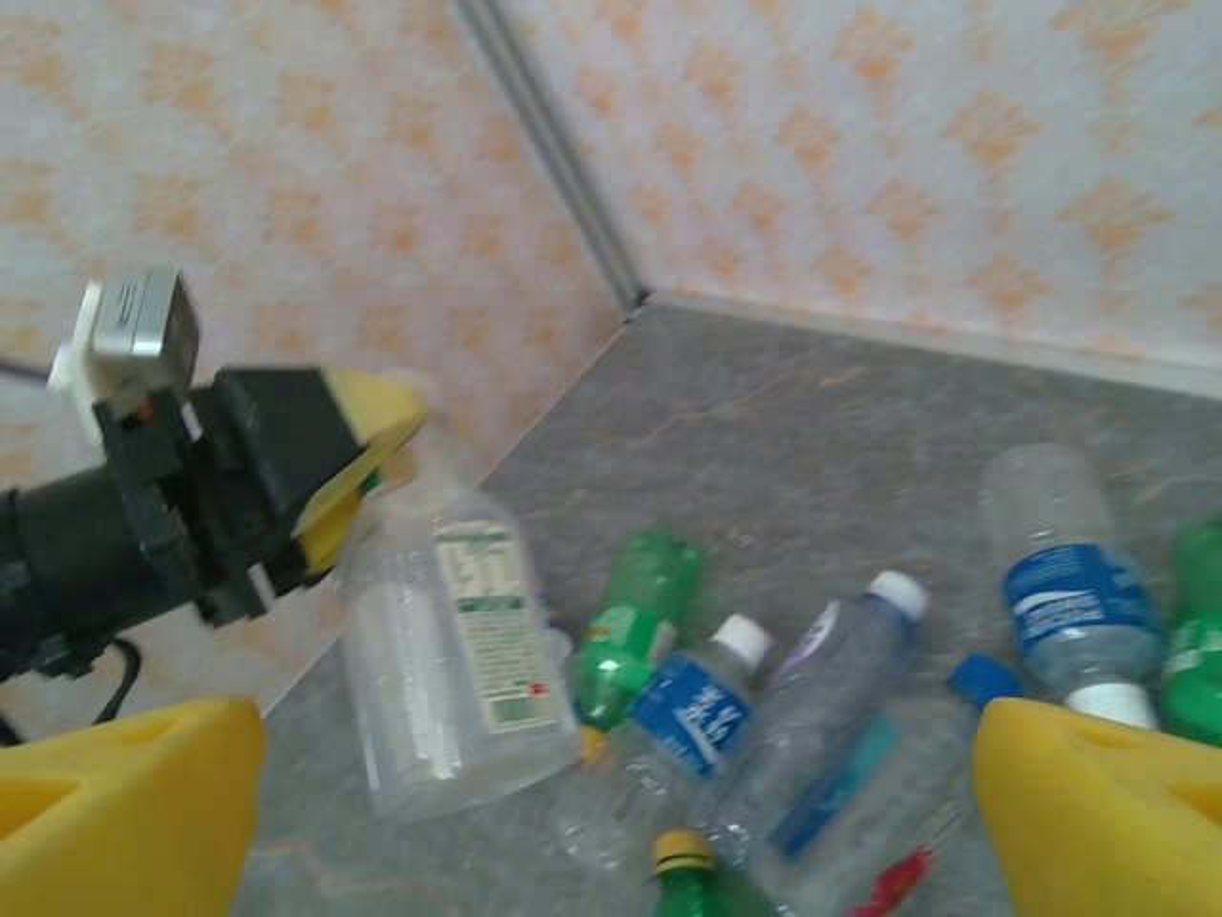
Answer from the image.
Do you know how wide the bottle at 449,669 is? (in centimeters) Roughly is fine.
Close to 7 centimeters.
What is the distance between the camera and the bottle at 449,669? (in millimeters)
Roughly 236 millimeters from the viewpoint.
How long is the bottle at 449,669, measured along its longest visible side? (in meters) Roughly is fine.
Probably 0.11 meters.
